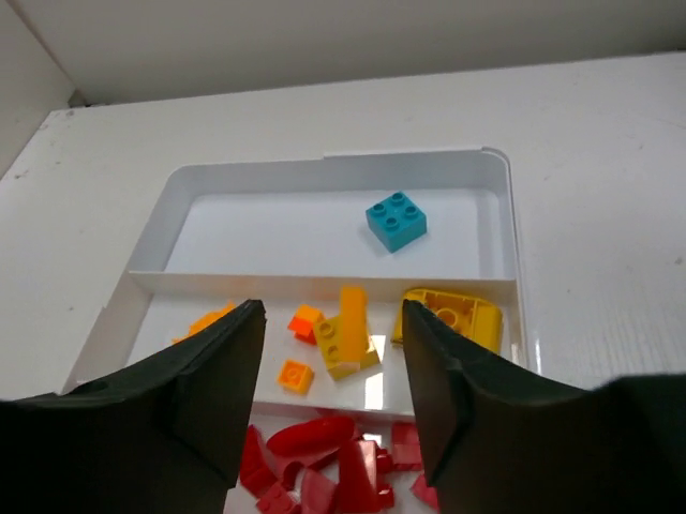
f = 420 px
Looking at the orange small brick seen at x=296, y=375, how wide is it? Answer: 1.9 centimeters
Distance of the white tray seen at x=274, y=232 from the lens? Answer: 33.2 centimeters
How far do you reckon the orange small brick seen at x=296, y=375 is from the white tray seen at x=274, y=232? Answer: 12.4 centimeters
